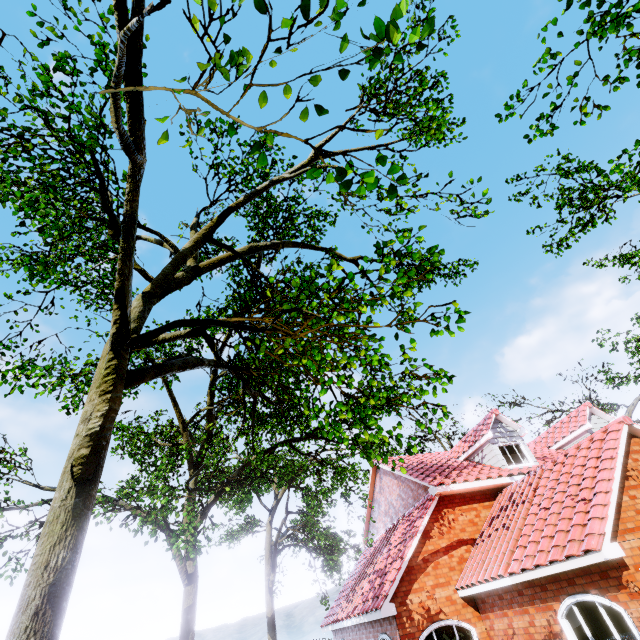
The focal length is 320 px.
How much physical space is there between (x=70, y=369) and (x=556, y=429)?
23235 mm

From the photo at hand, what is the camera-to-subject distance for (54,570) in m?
3.66

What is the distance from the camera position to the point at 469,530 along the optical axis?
1220 centimetres

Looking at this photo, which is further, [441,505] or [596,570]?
[441,505]

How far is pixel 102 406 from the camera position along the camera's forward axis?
15.2 feet

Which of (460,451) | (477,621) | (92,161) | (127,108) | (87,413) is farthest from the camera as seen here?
(460,451)

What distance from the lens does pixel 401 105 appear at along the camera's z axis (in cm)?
973

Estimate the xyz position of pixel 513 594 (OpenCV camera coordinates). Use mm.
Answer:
(5551, 7874, 9180)

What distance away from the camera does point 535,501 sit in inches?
394

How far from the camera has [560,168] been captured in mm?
14477

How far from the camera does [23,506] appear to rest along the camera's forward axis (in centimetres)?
1066

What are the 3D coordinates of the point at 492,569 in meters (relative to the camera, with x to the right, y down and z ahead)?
(5.15, 7.44, 9.55)

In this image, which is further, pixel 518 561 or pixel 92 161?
pixel 518 561

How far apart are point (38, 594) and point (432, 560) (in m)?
11.9

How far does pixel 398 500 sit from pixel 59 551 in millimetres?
15530

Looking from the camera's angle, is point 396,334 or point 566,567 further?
point 566,567

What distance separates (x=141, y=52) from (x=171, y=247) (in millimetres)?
6082

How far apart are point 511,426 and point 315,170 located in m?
17.7

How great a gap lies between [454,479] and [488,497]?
1568 mm

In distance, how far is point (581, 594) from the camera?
7.31 m

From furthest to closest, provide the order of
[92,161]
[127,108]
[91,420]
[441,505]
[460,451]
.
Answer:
[460,451], [441,505], [92,161], [91,420], [127,108]

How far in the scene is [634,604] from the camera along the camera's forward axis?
6.36 metres

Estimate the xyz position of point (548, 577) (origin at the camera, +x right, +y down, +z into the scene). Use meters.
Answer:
(5.81, 6.54, 8.13)
